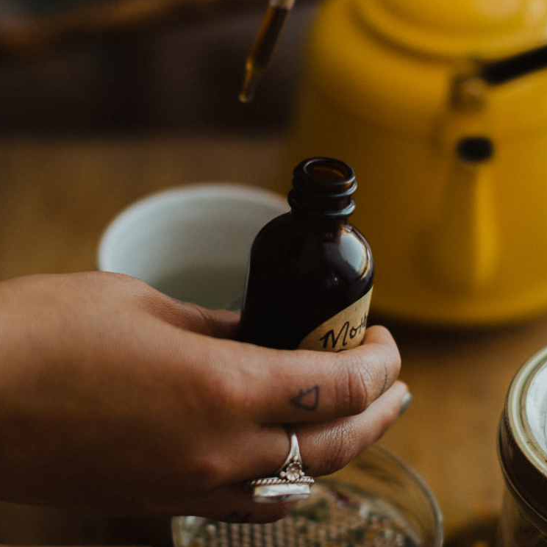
| less depth (the silver ring at x=284, y=479 vs the white ceramic mug) | The silver ring |
| distance from the metal mesh strainer at x=309, y=540 to the silver ring at x=284, y=479 | 6.4 centimetres |
| nearer of the metal mesh strainer and the amber glass bottle at x=310, y=267 | The amber glass bottle |
| true width of the amber glass bottle at x=310, y=267 | 3.4 centimetres |
